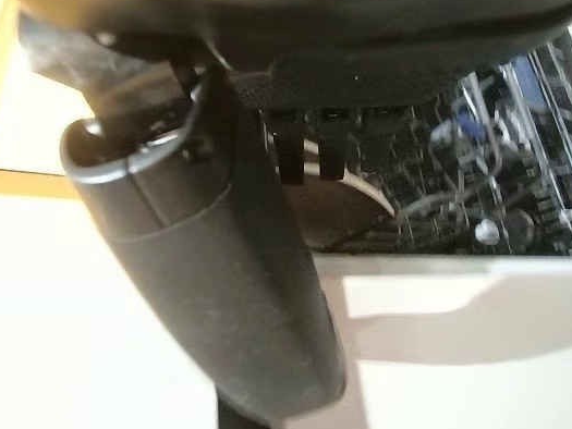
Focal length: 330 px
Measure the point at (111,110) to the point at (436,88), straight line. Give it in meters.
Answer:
about 0.058 m
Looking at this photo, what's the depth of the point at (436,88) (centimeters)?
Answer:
about 6.5 cm
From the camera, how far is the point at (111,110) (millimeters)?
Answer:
about 49 mm
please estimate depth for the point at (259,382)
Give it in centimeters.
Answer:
about 7.4 cm
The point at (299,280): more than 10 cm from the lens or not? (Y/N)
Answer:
N
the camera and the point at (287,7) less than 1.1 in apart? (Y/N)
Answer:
N
